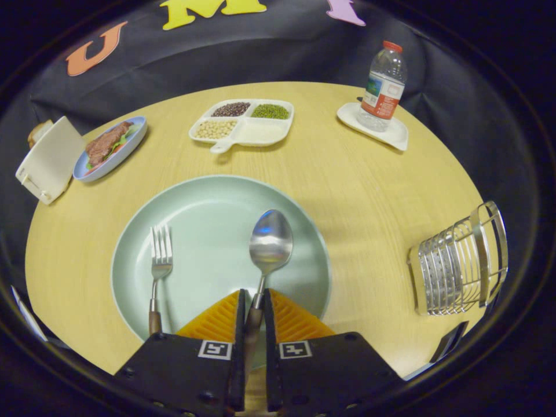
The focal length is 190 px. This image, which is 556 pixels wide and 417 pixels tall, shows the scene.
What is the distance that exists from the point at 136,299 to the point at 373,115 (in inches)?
17.29

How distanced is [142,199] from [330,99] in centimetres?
44.7

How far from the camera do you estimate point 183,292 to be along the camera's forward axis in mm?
134

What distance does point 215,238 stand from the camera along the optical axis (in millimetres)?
166

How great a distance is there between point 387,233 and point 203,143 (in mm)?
289

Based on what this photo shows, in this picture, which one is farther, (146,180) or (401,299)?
(146,180)

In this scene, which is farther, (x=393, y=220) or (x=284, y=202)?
(x=393, y=220)

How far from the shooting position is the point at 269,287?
0.464 ft

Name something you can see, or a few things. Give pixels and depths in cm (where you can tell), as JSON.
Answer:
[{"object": "counter", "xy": [359, 191], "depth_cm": 21.0}, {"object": "plate", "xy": [209, 202], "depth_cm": 18.4}, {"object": "bottle", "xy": [384, 87]}]

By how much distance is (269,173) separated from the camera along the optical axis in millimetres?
223

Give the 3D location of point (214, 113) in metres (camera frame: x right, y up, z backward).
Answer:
(-0.115, 0.207, -0.292)

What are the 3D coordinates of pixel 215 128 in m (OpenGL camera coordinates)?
(-0.094, 0.145, -0.255)

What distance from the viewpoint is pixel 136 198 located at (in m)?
0.197

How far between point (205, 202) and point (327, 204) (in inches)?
5.12

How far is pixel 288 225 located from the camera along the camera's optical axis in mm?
164

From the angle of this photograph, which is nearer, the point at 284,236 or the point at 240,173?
the point at 284,236

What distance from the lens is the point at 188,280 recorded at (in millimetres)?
141

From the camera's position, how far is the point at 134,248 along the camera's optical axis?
0.143 m
